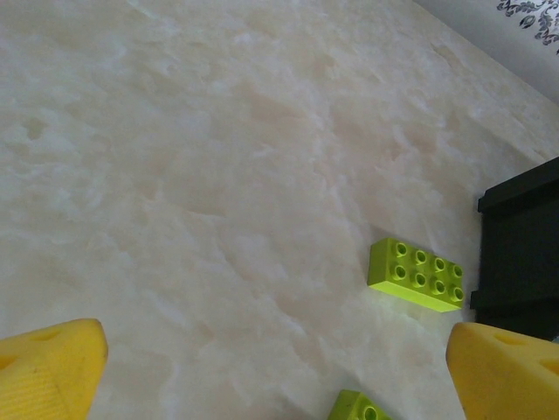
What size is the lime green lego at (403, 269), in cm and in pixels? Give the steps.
Actual size ≈ 6.5 cm
Opposite edges: (370, 258), (463, 291)
Size in the image = √((463 - 370)² + (291 - 258)²) = 99 px
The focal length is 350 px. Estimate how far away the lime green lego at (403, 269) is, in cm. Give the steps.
Depth = focal length × actual size / size in the image = 350 × 6.5 / 99 = 23.0 cm
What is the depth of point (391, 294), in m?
0.234
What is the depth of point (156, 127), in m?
0.219
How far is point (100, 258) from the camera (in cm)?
17.8
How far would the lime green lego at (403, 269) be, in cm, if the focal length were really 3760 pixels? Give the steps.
Depth = focal length × actual size / size in the image = 3760 × 6.5 / 99 = 246.9 cm
